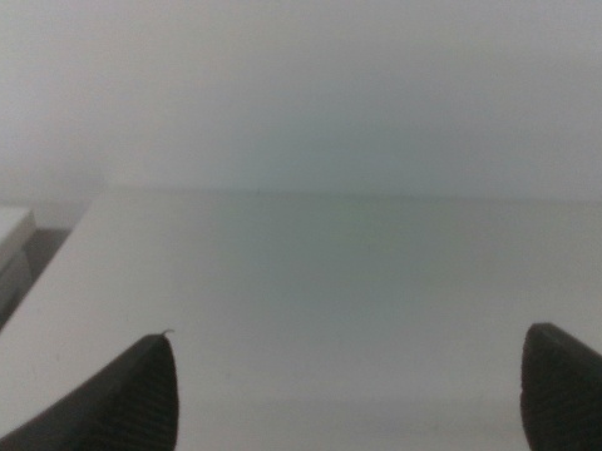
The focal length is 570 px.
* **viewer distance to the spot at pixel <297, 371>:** 395 mm.
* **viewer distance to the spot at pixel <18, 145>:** 620 mm.
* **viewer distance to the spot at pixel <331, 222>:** 588 mm.
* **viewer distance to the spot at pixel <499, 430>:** 358 mm.
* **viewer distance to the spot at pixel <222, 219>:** 586 mm.
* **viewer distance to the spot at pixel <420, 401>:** 373 mm.
